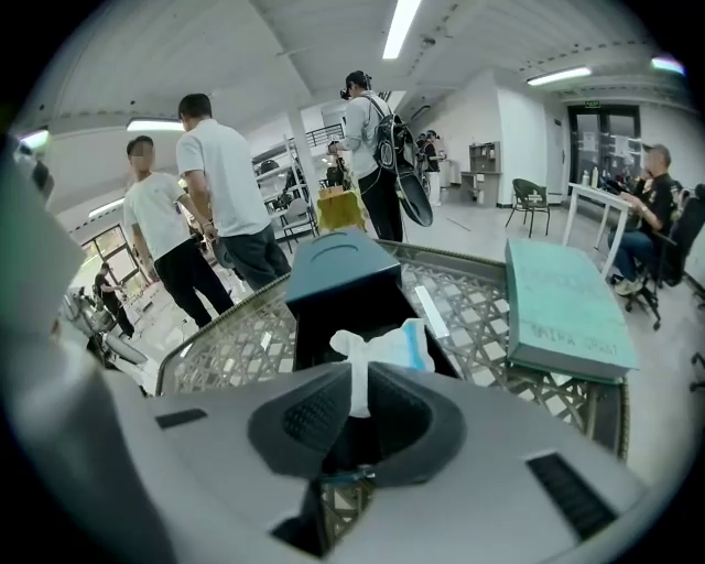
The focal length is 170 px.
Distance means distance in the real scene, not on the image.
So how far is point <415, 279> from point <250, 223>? About 85.0 cm.
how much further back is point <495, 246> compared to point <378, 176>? About 48.1 cm.
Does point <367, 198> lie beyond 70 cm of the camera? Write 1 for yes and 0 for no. 1
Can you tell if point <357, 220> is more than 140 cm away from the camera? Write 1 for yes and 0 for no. 1
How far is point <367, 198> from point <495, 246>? About 158.9 cm.
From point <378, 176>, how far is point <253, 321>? About 124.6 cm.
